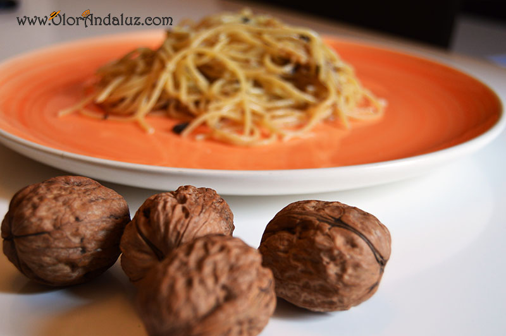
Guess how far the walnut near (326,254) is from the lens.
~24.9 centimetres
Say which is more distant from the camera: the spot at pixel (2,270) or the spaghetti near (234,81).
The spaghetti near (234,81)
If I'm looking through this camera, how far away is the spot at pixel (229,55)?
~43.4 centimetres
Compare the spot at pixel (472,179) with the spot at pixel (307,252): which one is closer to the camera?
The spot at pixel (307,252)
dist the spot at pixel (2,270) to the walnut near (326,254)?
~10.9 centimetres
